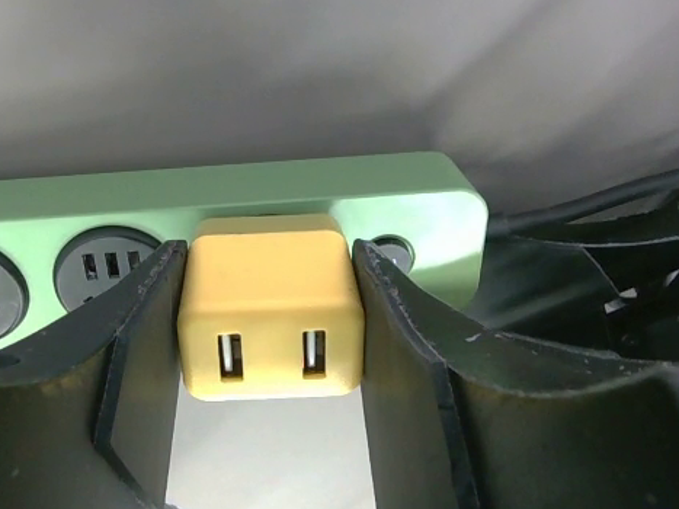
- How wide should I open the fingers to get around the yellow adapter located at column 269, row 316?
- That'd be about 40 millimeters.
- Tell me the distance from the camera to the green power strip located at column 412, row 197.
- About 167 millimeters.
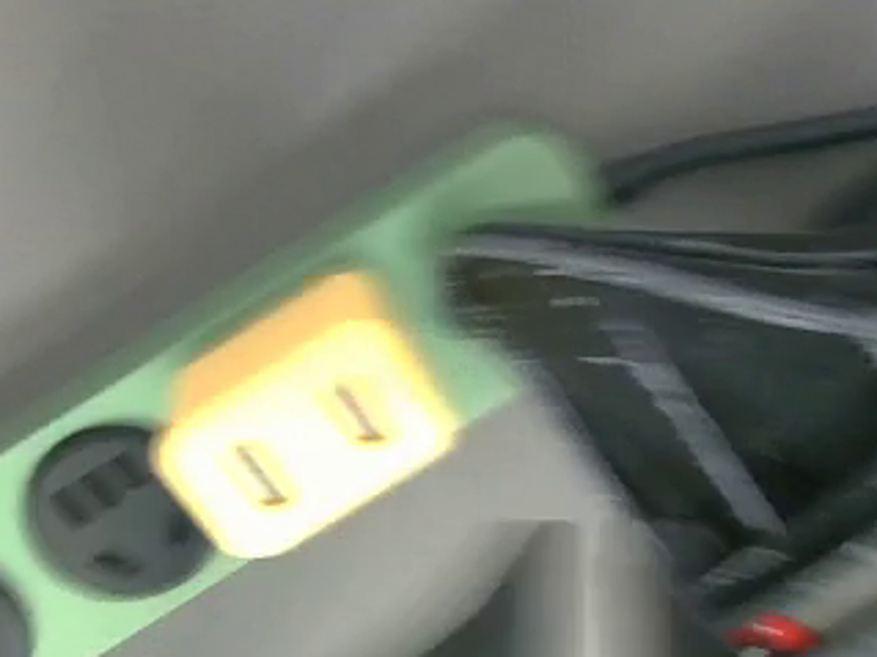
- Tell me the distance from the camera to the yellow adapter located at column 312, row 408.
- About 164 millimeters.
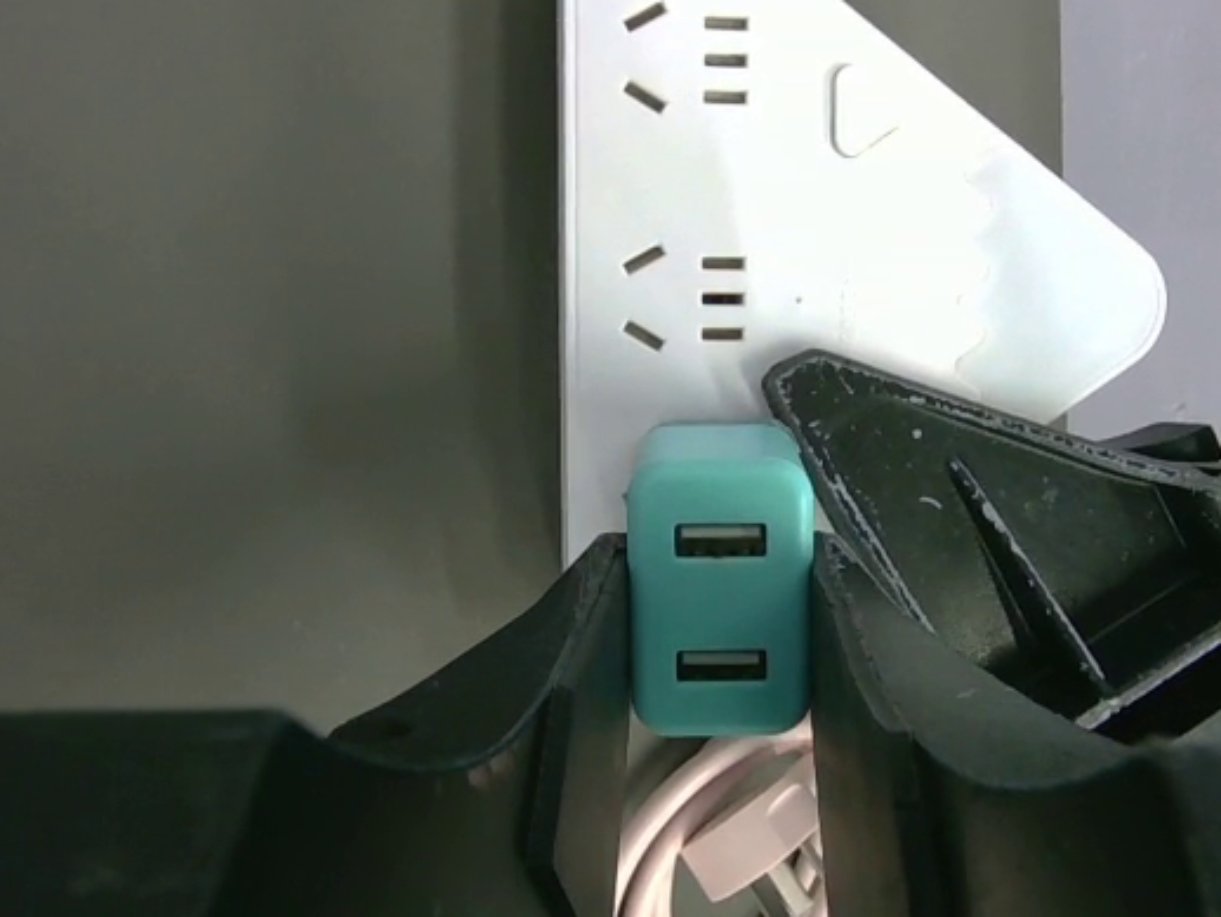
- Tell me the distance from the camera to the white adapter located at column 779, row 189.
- About 160 millimeters.
